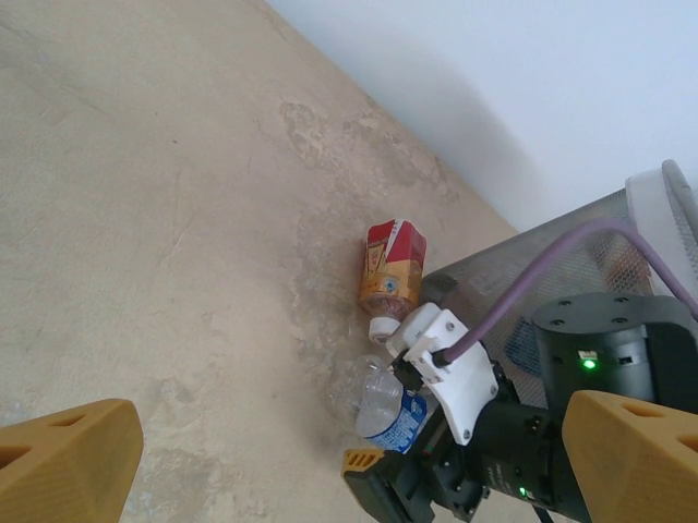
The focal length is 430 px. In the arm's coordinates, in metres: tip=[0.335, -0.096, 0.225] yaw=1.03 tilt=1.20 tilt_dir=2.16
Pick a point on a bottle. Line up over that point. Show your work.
Bottle: at (396, 247)
Going straight down, the gripper lands at: (51, 468)
Gap right in the picture ~ 0.227 m
Gap up in the picture ~ 0.214 m
Picture right, in the arm's axes = (cos(yaw), sin(yaw)) = (cos(1.03), sin(1.03)) = (0.515, 0.857)
Picture up, in the arm's axes = (-sin(yaw), cos(yaw)) = (-0.857, 0.515)
Move = gap right * picture right + gap up * picture up = 0.227 * (0.515, 0.857) + 0.214 * (-0.857, 0.515) = (-0.066, 0.305) m
New position = tip + move = (0.335, -0.096) + (-0.066, 0.305) = (0.269, 0.209) m
Distance to move = sqrt((-0.066)**2 + 0.305**2) = 0.312 m
Lined up already (within 0.02 m)? 0.312 >= 0.02, so no
